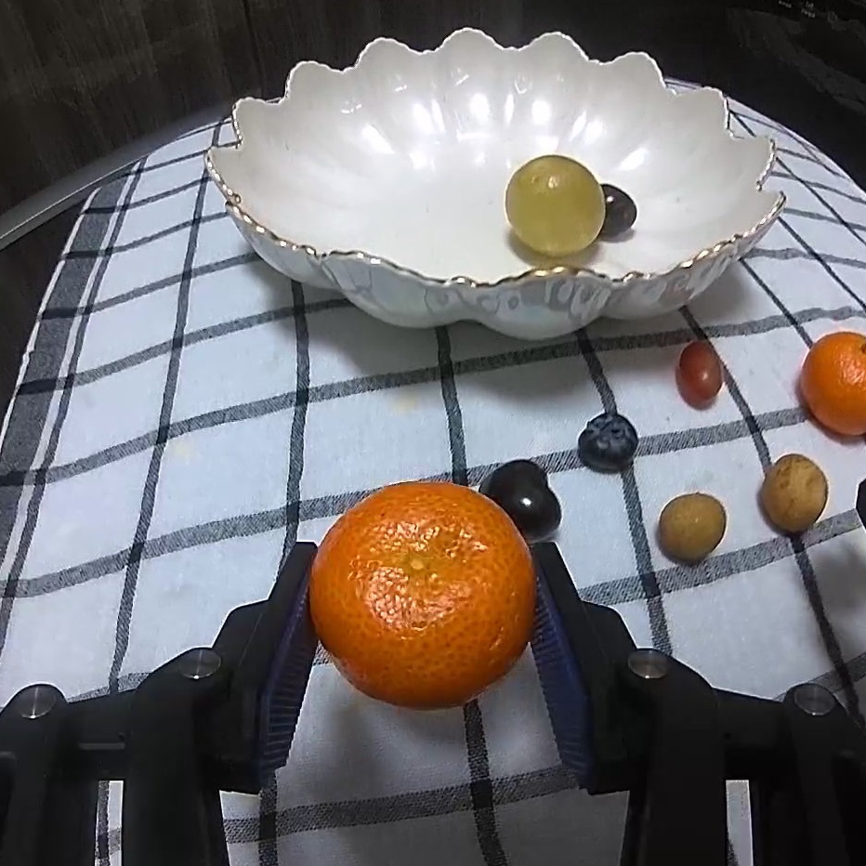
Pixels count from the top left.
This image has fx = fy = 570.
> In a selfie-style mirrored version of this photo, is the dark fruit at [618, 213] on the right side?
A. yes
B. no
B
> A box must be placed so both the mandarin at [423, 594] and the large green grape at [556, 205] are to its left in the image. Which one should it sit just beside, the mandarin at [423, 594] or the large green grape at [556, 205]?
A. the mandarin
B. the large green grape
B
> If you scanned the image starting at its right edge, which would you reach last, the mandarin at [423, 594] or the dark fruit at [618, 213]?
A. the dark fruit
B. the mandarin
B
